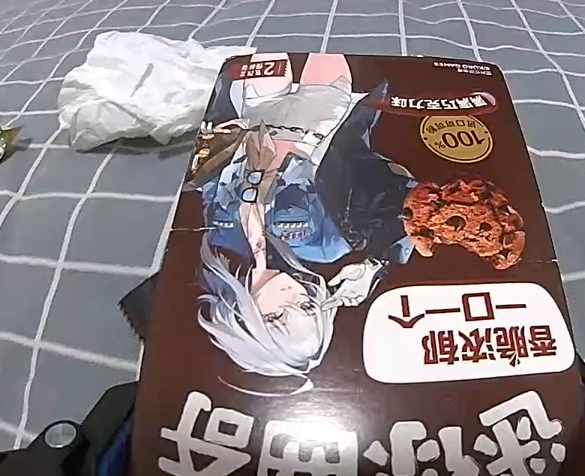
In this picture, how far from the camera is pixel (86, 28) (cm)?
33.9 centimeters.
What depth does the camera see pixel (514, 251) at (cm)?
9.2 centimeters.
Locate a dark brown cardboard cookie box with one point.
(361, 300)
